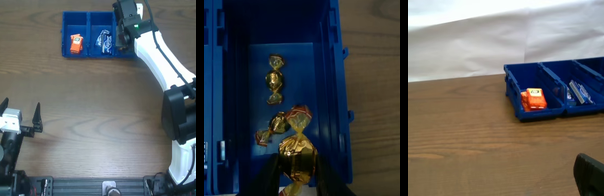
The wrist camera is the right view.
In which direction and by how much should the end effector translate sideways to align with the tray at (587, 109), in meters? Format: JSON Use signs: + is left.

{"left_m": -0.206}

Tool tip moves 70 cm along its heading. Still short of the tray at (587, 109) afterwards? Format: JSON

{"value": false}

